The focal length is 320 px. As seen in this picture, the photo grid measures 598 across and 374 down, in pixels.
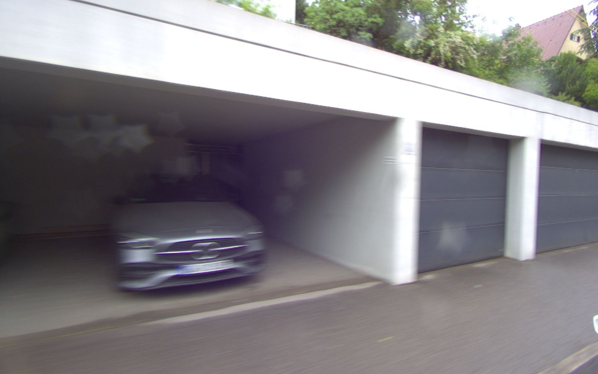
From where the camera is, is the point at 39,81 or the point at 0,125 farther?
the point at 0,125

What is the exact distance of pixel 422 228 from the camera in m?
5.11

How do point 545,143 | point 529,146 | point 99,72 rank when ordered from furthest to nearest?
1. point 545,143
2. point 529,146
3. point 99,72

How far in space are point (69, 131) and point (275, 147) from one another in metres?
4.54

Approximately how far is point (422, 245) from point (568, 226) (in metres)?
5.47

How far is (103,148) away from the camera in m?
7.39

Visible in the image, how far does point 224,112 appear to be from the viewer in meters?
5.48

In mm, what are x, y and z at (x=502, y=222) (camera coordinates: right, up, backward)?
(4007, -671, -6381)

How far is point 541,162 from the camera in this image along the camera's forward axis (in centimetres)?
714

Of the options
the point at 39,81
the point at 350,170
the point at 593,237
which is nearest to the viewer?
the point at 39,81

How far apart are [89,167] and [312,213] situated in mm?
5217

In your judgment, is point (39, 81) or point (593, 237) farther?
point (593, 237)

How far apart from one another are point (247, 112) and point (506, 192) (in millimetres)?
5213

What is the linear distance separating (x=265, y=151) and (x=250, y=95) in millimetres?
4536

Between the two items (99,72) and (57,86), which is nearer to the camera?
(99,72)

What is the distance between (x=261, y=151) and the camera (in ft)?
26.9

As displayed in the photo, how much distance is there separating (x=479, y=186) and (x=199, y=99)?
198 inches

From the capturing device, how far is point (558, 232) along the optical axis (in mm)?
7722

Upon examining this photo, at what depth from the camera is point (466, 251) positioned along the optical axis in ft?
19.1

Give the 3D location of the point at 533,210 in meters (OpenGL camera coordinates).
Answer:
(4.64, -0.46, -6.42)

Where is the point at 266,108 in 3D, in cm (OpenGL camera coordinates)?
(-52, 119, -514)

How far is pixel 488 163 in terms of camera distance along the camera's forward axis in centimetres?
611

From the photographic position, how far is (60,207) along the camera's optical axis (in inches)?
277
